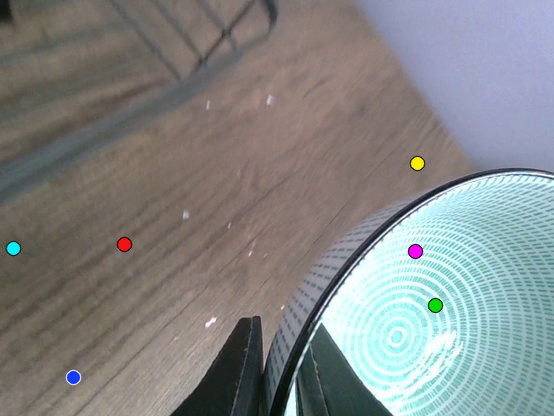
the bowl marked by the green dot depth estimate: 121 mm
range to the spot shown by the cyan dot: 196 mm
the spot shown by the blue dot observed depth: 191 mm
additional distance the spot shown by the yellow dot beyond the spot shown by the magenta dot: 353 mm
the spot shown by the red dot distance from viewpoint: 229 mm
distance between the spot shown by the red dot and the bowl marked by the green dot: 189 mm
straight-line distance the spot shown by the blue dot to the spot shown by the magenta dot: 192 mm
